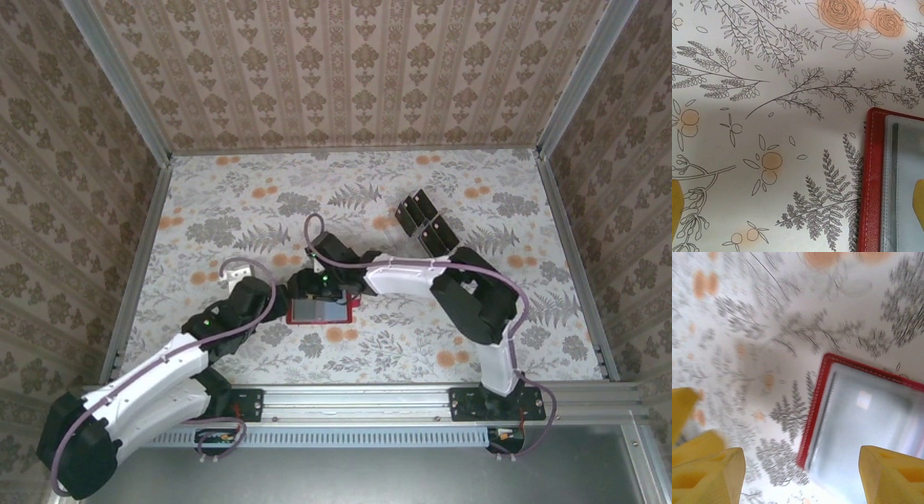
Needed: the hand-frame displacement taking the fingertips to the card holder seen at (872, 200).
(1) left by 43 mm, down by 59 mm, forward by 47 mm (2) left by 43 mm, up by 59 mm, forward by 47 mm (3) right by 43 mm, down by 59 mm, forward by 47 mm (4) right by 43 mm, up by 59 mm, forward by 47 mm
(3)
